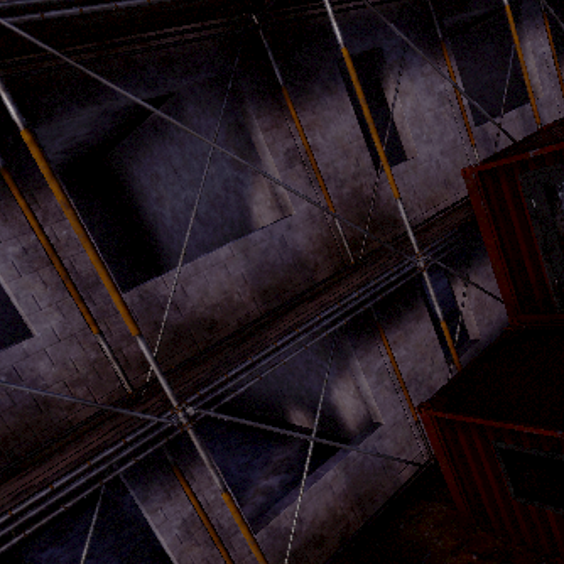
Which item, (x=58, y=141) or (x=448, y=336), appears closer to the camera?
(x=448, y=336)

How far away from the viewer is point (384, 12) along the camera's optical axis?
1000cm

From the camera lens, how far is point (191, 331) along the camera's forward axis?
25.3ft

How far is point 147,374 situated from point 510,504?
5.07m

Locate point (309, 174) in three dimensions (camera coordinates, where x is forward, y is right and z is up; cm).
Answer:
(891, 51, 170)

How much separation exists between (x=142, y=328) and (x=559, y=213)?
19.0ft

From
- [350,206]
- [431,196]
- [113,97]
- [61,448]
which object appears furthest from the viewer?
[431,196]

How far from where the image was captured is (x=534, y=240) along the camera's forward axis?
24.5 ft

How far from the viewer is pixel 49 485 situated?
5099mm

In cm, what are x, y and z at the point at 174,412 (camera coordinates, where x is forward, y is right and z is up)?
(569, -106, -137)

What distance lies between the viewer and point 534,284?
7.76m

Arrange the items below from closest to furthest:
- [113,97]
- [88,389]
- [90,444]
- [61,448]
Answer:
[90,444], [61,448], [88,389], [113,97]

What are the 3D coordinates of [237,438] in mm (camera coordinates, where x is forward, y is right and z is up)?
(14163, -1088, -4122)

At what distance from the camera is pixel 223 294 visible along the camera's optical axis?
7996 millimetres

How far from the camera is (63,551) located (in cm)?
1250

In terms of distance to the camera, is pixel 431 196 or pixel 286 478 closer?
pixel 431 196

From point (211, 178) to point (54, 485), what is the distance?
23.6 feet

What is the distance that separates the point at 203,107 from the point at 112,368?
17.2ft

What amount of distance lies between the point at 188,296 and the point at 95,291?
1.18 metres

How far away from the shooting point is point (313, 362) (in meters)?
11.2

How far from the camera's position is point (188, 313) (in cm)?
771

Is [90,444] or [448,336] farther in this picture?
[448,336]

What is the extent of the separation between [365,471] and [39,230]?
6180mm
